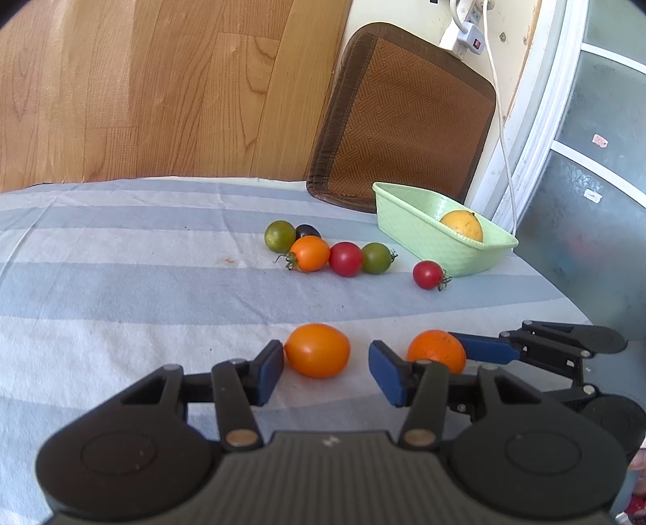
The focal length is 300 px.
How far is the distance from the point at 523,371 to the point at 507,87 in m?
0.645

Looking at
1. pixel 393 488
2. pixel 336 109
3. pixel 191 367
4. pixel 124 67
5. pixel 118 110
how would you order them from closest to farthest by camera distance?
pixel 393 488 → pixel 191 367 → pixel 124 67 → pixel 118 110 → pixel 336 109

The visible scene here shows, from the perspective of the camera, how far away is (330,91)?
15.58 inches

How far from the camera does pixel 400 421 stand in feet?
0.501

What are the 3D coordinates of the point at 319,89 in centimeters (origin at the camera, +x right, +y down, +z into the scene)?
(-1.8, -28.3, 39.0)

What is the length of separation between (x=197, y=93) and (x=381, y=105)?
0.934ft

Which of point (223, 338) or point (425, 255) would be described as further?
point (425, 255)

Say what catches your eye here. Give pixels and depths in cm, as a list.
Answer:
- orange tomato [317,349]: 14.7 cm

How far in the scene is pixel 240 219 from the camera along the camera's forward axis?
306 millimetres

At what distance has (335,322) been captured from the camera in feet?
0.686

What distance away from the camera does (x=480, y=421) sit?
0.061 meters

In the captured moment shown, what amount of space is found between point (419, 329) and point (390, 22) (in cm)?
47.1

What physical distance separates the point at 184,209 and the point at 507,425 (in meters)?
0.333

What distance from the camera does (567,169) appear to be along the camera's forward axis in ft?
1.500

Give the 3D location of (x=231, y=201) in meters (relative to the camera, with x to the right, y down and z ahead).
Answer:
(-0.123, -0.094, 0.350)

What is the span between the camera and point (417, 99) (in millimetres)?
438

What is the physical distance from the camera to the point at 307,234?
270mm

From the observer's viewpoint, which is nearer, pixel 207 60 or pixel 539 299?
pixel 207 60
